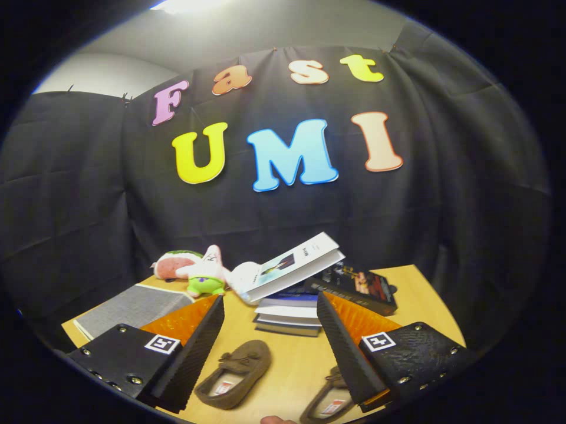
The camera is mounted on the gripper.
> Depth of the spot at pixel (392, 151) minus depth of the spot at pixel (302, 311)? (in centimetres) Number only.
31.3
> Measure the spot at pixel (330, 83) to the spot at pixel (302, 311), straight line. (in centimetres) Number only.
105.0
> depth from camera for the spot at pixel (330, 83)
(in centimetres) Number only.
71.4
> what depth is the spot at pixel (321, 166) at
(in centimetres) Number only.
77.6
